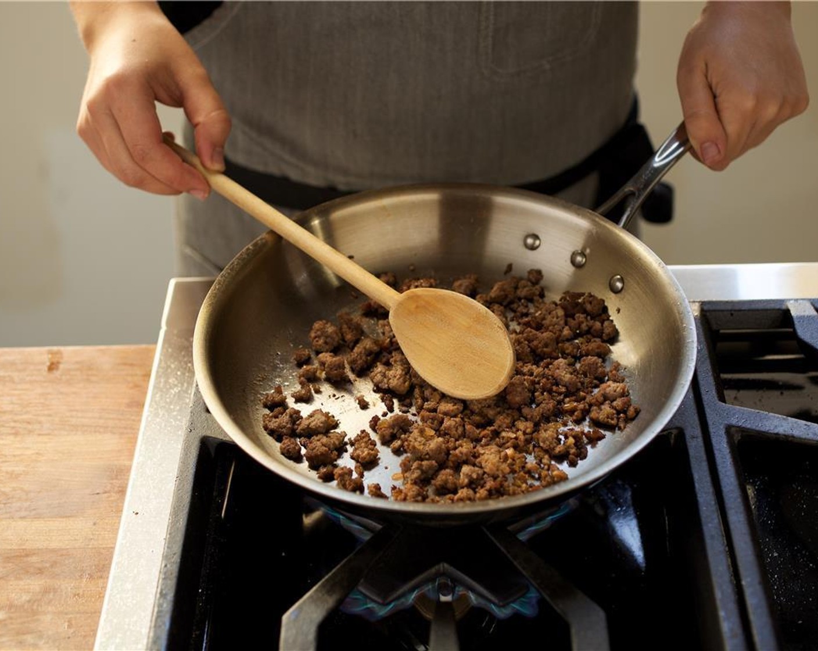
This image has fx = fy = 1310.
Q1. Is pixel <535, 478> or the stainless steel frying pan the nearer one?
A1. pixel <535, 478>

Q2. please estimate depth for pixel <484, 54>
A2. 91.9 centimeters

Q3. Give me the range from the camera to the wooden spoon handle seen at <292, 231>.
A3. 80.6 centimeters

